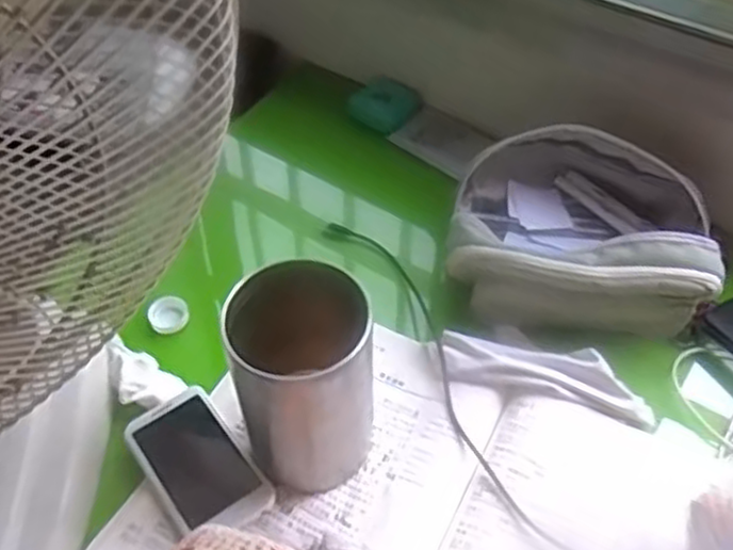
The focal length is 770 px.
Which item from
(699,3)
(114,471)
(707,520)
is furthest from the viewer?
(699,3)

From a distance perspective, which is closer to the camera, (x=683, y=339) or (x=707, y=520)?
(x=707, y=520)

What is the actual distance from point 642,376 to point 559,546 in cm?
17.4

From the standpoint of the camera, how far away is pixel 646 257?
22.82 inches

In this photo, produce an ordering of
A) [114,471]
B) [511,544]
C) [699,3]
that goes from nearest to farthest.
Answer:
[511,544] → [114,471] → [699,3]

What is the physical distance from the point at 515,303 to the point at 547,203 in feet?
0.43

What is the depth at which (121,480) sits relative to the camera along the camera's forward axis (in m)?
0.58

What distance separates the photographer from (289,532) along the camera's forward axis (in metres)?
0.51

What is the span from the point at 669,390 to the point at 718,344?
0.06m

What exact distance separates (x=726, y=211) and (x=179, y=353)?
51.7cm

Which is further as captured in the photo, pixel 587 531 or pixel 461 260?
pixel 461 260

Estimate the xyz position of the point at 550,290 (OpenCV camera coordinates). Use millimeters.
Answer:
(142, 12, 595)

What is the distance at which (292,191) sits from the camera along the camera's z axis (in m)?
1.54

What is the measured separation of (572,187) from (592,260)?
0.13 meters

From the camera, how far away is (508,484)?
520 millimetres

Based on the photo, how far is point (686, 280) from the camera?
580mm

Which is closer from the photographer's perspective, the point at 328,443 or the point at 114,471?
the point at 328,443

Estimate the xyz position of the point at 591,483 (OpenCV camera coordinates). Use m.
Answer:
(0.156, 0.144, 0.532)

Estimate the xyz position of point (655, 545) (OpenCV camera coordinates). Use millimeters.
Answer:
(191, 178, 507)

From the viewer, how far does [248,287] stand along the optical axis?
469 millimetres

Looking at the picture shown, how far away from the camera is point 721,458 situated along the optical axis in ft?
1.85

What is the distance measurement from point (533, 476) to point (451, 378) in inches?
3.61

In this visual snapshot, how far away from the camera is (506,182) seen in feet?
2.28
